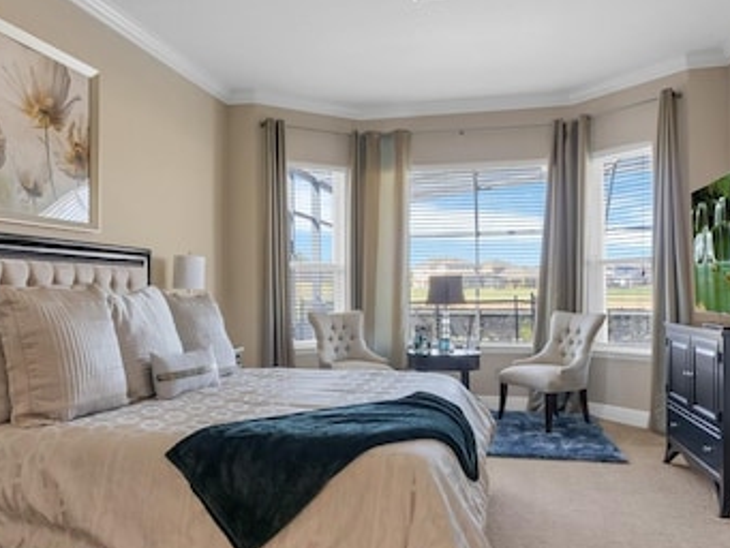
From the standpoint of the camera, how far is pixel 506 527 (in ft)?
10.5

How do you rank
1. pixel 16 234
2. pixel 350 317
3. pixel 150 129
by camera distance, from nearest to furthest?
pixel 16 234
pixel 150 129
pixel 350 317

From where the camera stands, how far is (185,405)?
2.75 meters

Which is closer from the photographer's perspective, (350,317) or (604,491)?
(604,491)

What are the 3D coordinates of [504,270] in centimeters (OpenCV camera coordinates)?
(137, -2, 641)

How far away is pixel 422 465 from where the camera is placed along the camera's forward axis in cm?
190

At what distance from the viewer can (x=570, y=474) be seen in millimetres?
4172

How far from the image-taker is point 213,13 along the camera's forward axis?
4264mm

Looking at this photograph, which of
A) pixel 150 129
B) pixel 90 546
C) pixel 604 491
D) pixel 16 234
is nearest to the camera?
pixel 90 546

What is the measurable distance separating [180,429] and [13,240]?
60.7 inches

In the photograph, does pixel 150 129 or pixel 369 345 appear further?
pixel 369 345

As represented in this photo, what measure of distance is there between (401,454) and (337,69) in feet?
13.4

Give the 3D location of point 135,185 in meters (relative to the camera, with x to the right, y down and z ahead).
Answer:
(-1.58, -0.60, 4.40)

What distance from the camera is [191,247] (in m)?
5.19

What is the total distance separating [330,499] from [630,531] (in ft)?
6.56

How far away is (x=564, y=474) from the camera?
13.7 feet

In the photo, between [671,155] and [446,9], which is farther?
[671,155]

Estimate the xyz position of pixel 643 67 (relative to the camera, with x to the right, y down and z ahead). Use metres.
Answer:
(2.27, -1.68, 5.42)

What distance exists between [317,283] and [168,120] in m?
2.18

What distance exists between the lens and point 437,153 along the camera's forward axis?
21.1 feet

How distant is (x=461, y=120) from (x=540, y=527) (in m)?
4.16

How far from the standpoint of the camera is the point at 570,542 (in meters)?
3.03

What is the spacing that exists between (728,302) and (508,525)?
1.91m
